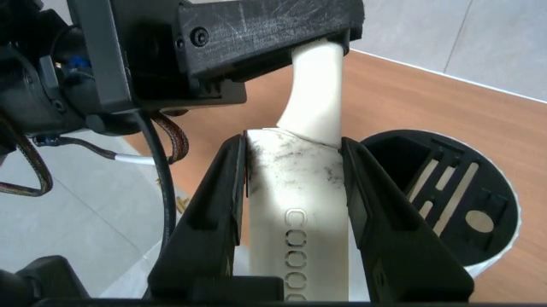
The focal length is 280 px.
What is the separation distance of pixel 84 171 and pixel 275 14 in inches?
40.28

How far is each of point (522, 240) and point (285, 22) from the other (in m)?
0.505

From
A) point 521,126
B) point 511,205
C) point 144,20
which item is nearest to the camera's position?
point 144,20

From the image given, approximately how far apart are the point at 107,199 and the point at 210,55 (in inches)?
42.93

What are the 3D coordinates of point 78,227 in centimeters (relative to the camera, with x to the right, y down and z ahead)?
(-67.8, 26.2, 97.9)

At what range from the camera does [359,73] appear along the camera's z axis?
746mm

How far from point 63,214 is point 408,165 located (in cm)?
106.4

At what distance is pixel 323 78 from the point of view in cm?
12.3

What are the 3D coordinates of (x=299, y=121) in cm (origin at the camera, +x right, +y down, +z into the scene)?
(1.3, -1.4, 12.4)

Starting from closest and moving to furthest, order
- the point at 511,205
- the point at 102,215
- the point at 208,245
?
the point at 208,245, the point at 511,205, the point at 102,215

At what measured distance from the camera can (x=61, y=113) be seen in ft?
0.548

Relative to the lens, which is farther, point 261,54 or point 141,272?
point 141,272

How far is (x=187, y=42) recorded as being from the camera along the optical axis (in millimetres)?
118

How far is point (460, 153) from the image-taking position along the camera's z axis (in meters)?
0.275

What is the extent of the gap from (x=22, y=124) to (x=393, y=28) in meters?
0.764

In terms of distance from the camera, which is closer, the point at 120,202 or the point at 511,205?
the point at 511,205

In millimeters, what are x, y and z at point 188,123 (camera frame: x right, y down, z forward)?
(-207, -75, 701)

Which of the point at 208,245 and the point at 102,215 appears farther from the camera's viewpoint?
the point at 102,215

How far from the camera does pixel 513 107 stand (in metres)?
0.589

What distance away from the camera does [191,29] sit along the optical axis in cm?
11.7

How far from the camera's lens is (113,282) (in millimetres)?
1195

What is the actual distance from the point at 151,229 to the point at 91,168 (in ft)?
1.395

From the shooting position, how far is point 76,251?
1010 mm
